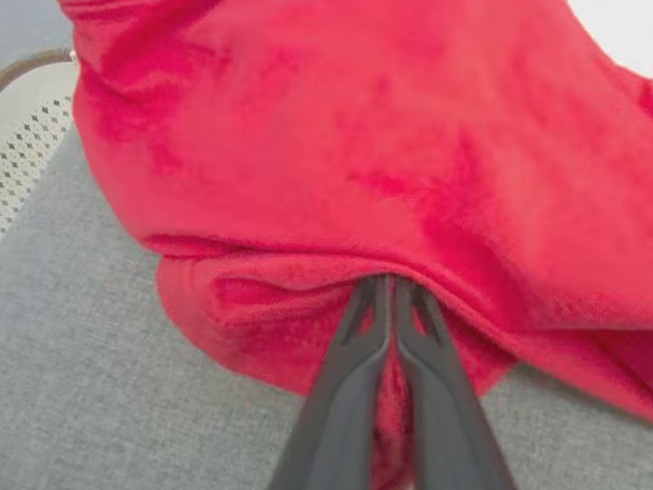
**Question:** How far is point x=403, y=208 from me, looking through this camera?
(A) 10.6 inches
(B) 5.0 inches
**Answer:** B

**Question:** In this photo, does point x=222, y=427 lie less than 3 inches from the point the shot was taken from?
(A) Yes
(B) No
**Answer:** B

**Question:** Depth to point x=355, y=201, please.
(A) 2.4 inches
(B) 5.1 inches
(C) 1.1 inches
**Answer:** B

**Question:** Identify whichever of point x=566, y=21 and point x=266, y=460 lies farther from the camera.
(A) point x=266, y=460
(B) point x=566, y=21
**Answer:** B

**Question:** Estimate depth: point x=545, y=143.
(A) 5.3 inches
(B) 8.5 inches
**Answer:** A

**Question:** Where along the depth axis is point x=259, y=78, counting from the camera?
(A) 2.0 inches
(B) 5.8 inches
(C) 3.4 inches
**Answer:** B

